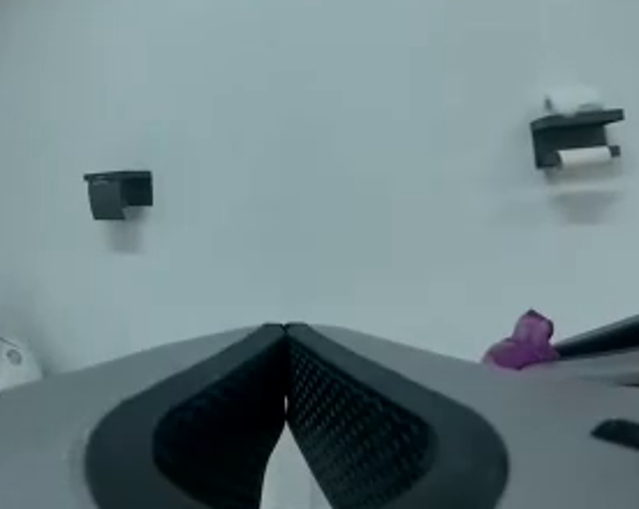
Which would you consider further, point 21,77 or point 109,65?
point 21,77

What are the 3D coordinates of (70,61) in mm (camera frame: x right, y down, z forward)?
(-879, -636, 911)

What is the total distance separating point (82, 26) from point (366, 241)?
119.7cm

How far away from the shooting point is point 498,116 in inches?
26.51

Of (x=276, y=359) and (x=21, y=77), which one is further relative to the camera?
(x=21, y=77)

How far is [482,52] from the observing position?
0.650 m

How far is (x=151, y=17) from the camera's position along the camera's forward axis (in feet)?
2.655

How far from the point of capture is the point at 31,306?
114.5 centimetres

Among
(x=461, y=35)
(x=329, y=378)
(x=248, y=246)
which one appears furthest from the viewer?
(x=248, y=246)

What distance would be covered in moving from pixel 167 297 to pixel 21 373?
1.698ft

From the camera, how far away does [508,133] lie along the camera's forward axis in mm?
676

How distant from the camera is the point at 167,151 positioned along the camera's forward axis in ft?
2.860

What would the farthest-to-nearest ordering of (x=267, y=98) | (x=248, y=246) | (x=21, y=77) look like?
1. (x=21, y=77)
2. (x=248, y=246)
3. (x=267, y=98)

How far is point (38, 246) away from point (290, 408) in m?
1.404

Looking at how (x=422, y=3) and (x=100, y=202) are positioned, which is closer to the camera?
(x=422, y=3)

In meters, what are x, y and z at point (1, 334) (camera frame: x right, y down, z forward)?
(-0.965, 0.315, 0.868)

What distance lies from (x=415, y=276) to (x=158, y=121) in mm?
784

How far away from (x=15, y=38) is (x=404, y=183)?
5.515 ft

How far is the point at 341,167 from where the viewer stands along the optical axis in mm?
772

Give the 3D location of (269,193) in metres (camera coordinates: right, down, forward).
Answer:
(-0.119, -0.144, 0.822)

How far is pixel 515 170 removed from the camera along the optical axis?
68.8cm

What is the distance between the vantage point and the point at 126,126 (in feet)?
2.926

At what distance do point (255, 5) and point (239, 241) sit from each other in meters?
0.623
